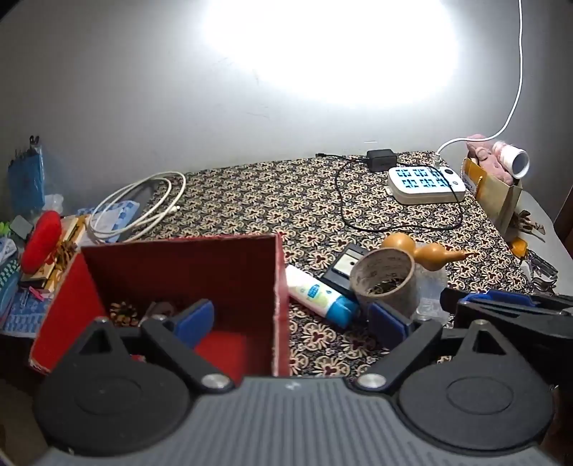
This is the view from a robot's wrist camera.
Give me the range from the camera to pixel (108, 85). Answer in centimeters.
44.8 cm
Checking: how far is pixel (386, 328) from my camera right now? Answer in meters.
0.113 m
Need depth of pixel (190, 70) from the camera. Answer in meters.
0.471 m
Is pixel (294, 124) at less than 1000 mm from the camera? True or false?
True
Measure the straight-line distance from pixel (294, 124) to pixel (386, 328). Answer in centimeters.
57.0 cm
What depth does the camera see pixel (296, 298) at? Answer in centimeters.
35.2 cm
